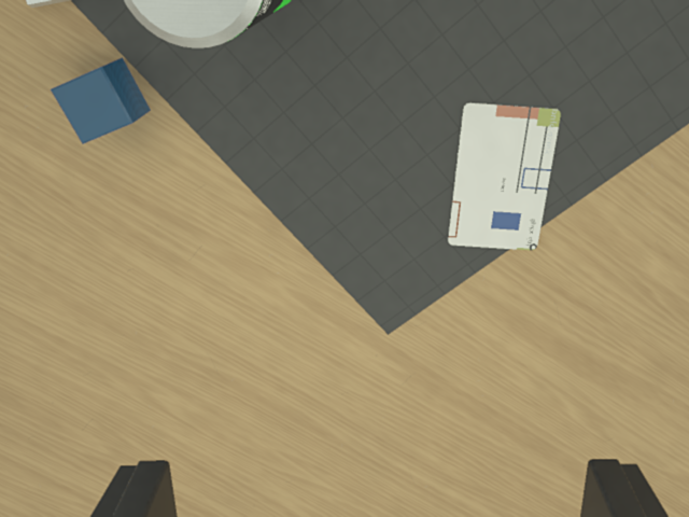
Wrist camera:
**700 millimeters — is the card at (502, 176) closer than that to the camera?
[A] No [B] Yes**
B

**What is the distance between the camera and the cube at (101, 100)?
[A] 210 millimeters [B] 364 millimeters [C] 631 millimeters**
B

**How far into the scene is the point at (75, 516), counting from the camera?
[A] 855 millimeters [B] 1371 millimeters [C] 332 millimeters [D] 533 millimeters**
D

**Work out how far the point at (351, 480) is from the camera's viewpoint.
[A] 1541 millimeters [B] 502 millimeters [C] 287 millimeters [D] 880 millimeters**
B

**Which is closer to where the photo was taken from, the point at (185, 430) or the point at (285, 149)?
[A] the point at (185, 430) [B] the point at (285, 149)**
B

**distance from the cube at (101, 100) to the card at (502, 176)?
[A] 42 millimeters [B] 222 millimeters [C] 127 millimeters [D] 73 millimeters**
B

